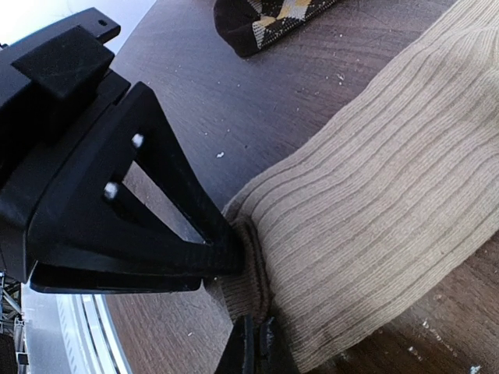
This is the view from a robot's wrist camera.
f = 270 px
To tow the tan sock located at (352, 226) further from the centre of the photo, which side of it should the rope be tied to, right or left? right
A shout from the camera bounces off each object. Which of the dark brown argyle sock located at (250, 25) or the tan sock located at (352, 226) sends its echo back quicker? the tan sock
If the arm adds an item to the right end of the row formed by the tan sock located at (352, 226) and the dark brown argyle sock located at (250, 25), which one does it go next to, the dark brown argyle sock located at (250, 25) or the tan sock located at (352, 226)? the tan sock
If this photo were converted to a disparity image with closer points shown lighter, which would be lighter, the tan sock located at (352, 226) or the dark brown argyle sock located at (250, 25)? the tan sock
